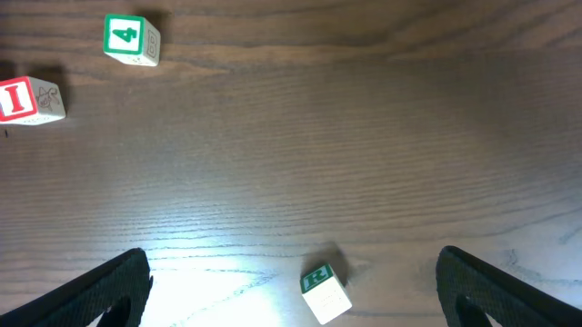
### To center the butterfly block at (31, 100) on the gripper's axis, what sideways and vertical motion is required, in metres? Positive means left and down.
0.194, -0.022

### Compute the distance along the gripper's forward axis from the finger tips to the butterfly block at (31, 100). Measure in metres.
0.146

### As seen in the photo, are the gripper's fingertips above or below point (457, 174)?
below

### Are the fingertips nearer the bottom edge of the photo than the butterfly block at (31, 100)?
yes

